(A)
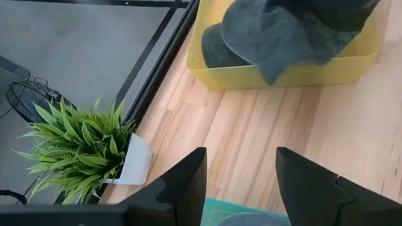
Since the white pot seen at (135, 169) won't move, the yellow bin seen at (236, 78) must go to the left in the image to meet it.
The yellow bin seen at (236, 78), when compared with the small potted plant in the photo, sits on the right.
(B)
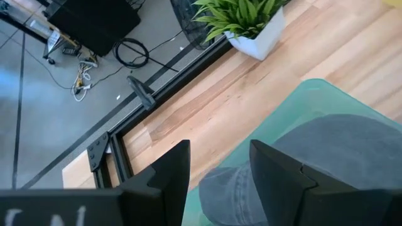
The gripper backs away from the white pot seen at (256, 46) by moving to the left.
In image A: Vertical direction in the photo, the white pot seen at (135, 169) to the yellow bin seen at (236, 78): up.
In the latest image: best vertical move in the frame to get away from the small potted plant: down
